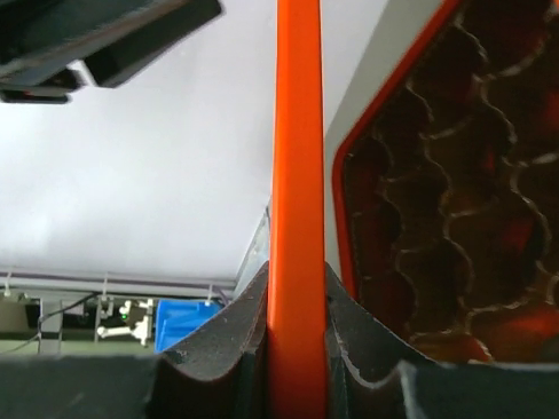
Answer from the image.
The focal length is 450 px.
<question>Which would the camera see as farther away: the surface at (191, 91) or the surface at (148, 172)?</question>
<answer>the surface at (148, 172)</answer>
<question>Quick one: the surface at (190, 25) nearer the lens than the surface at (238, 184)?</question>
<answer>yes</answer>
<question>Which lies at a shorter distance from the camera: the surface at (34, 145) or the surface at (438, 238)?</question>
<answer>the surface at (438, 238)</answer>
